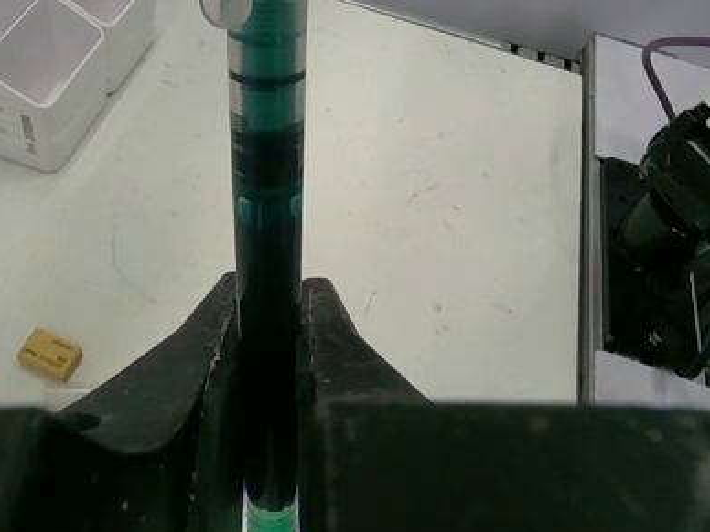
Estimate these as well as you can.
Q1. Estimate the real-world distance between the tan block at 48,351 and pixel 584,269. A rough figure will do.
A1. Around 16 inches.

Q2. At which pixel can you see a green pen, and how far away, in inches?
A2. 268,187, 4 inches

